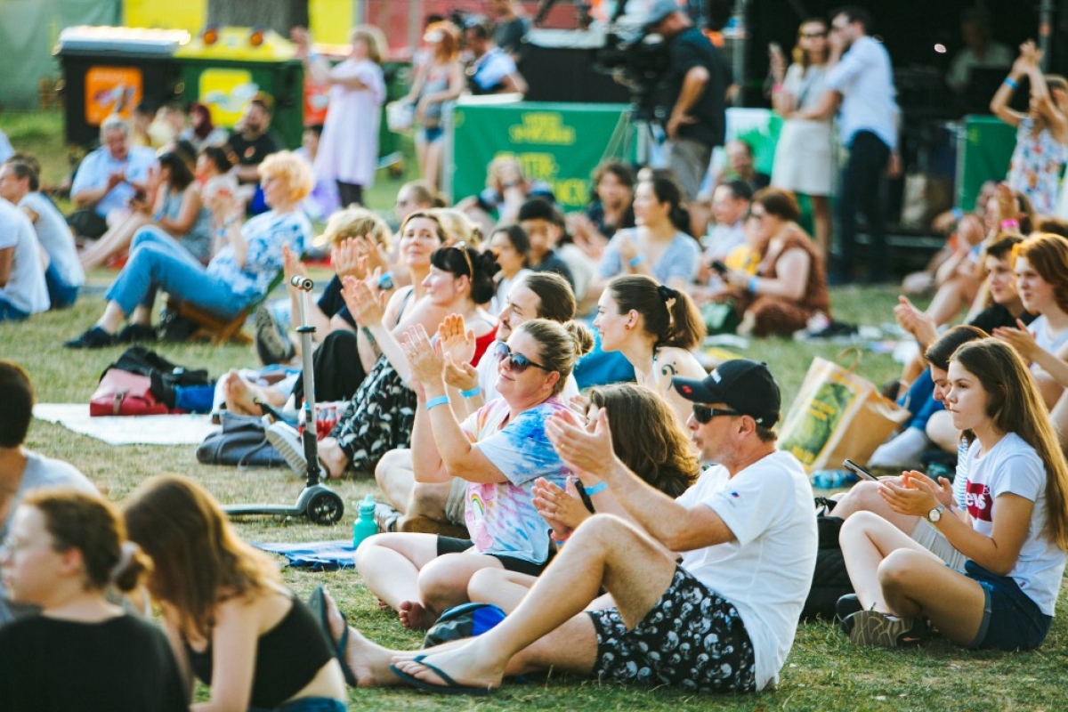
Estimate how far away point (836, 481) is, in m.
14.180
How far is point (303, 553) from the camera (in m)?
11.109
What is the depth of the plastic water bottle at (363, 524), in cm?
1160.2
